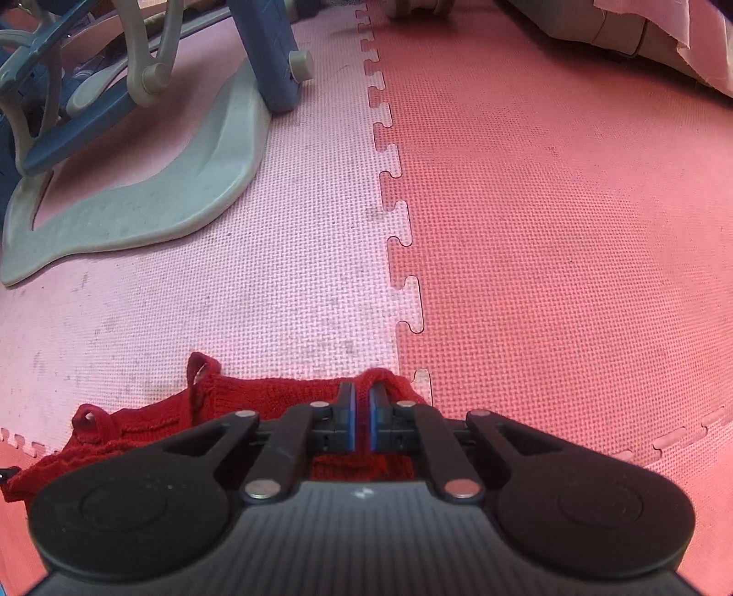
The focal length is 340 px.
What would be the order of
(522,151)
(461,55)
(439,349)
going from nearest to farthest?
(439,349)
(522,151)
(461,55)

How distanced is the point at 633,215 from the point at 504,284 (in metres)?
0.19

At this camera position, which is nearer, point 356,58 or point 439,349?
point 439,349

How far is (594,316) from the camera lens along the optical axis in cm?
24.1

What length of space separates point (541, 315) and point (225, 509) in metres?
0.27

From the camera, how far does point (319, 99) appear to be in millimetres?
367

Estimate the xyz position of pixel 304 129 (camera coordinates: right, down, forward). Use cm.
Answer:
(-6.7, -20.6, 35.1)

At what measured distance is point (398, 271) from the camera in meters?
0.28

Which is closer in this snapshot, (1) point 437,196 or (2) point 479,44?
(1) point 437,196

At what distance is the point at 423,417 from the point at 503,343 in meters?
0.18

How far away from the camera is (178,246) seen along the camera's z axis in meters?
0.33

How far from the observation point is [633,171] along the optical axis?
0.919ft

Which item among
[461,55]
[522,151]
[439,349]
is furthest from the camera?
[461,55]

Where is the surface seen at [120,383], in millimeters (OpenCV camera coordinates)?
(-254, 81, 284)

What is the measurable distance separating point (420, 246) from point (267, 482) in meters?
0.25

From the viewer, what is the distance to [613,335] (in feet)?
0.77

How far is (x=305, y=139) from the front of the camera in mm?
345

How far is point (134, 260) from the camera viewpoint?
33.1 centimetres

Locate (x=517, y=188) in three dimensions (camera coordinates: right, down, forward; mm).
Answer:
(151, -115, 291)

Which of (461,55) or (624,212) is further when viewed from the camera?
(461,55)

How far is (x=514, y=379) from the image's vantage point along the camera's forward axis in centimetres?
23.8

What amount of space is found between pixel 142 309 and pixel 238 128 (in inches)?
8.86

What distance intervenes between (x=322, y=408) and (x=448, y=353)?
0.18 m
